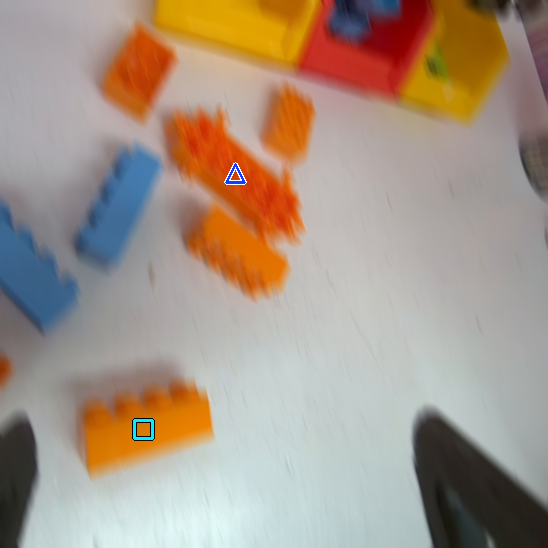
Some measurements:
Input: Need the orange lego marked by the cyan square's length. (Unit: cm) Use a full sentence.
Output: The actual length of the orange lego marked by the cyan square is close to 6.6 cm.
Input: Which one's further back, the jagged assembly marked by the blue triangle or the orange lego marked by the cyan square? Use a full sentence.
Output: When the jagged assembly marked by the blue triangle and the orange lego marked by the cyan square are compared by camera distance, the farther is the jagged assembly.
